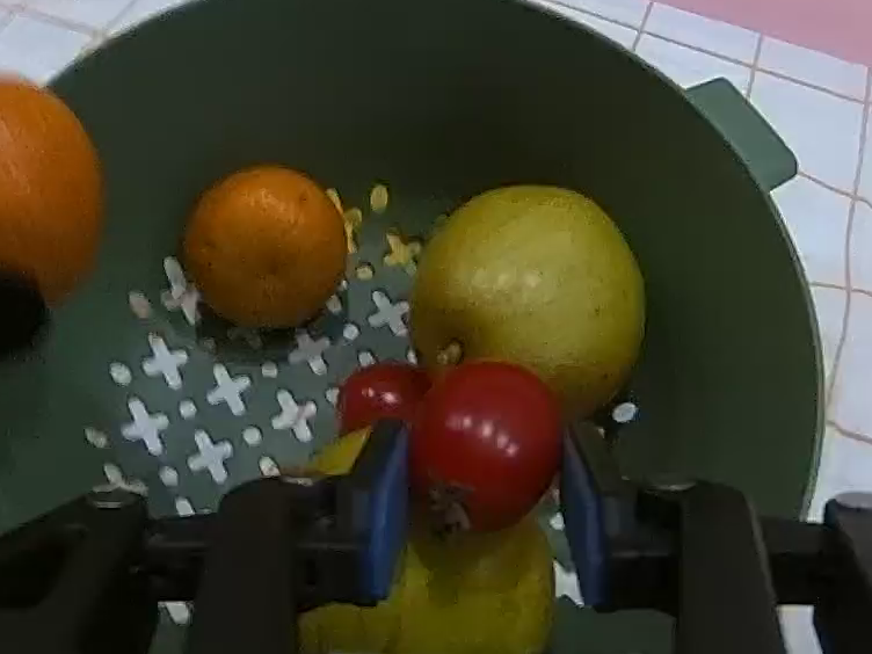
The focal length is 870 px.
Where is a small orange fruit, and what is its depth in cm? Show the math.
Pixel: (266, 237)
Edges: (183, 246), (347, 246)
Size in the image = 347 − 183 = 164 px
True size ≈ 4.5 cm
Depth = focal length × true size ÷ size in the image = 870 × 4.5 ÷ 164 = 23.9 cm
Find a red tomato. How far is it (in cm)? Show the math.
Pixel: (485, 430)
Edges: (485, 362), (485, 530)
Size in the image = 530 − 362 = 168 px
True size ≈ 2.8 cm
Depth = focal length × true size ÷ size in the image = 870 × 2.8 ÷ 168 = 14.5 cm
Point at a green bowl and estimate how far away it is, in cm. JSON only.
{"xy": [427, 91], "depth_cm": 24.2}
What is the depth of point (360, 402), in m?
0.214
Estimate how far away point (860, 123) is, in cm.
32.6
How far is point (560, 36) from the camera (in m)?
0.221
